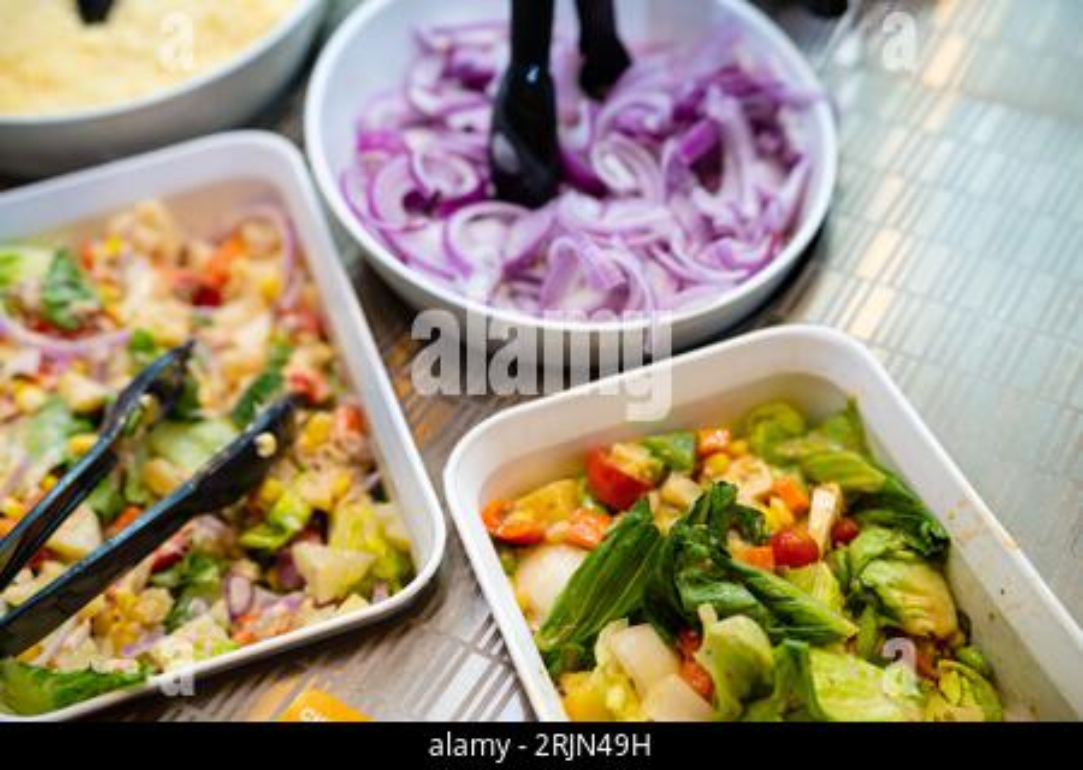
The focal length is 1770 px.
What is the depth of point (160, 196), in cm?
87.4
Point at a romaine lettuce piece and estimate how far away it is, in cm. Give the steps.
Pixel: (600, 590)
Endpoints: (549, 670), (653, 516)
Apparent size = √((653 - 549)² + (670 - 516)²) = 186 px
True size ≈ 7.3 cm
Depth = focal length × true size / apparent size = 1770 × 7.3 / 186 = 69.5 cm
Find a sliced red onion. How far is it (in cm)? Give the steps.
Pixel: (622, 172)
Endpoints: (342, 181), (809, 172)
Apparent size = √((809 - 342)² + (181 - 172)²) = 467 px
True size ≈ 22.2 cm
Depth = focal length × true size / apparent size = 1770 × 22.2 / 467 = 84.1 cm
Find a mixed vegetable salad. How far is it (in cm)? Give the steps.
Pixel: (742, 581)
Endpoints: (496, 542), (963, 614)
Apparent size = √((963 - 496)² + (614 - 542)²) = 473 px
True size ≈ 18.7 cm
Depth = focal length × true size / apparent size = 1770 × 18.7 / 473 = 70.0 cm
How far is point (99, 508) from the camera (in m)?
0.766
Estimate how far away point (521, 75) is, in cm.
81.5
